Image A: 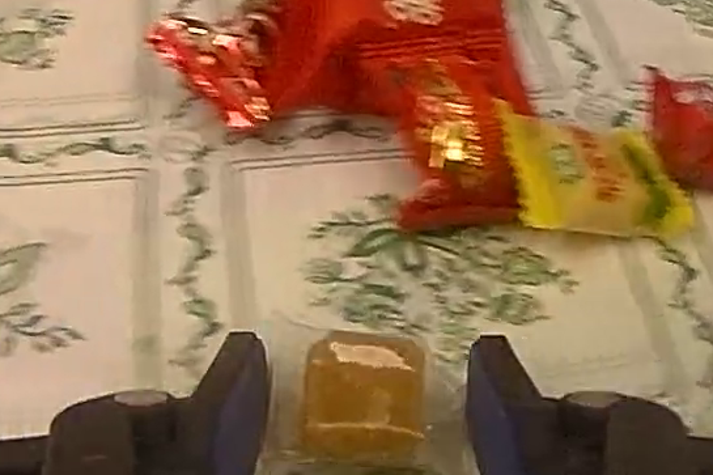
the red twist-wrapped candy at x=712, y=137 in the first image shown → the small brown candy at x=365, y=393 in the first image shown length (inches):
4.0
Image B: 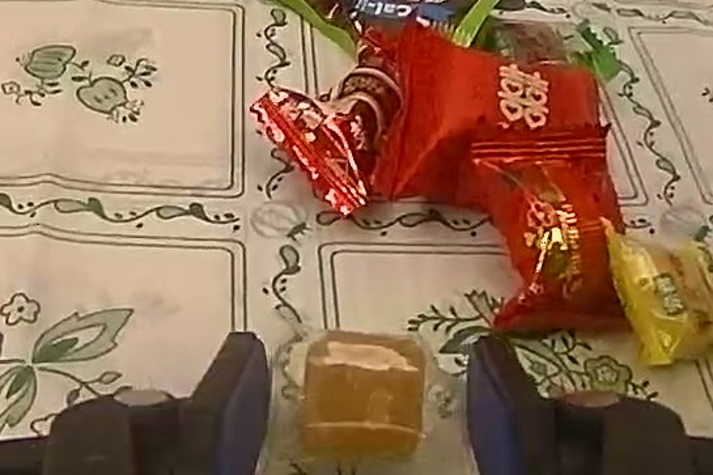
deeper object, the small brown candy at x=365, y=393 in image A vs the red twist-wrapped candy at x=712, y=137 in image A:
red twist-wrapped candy
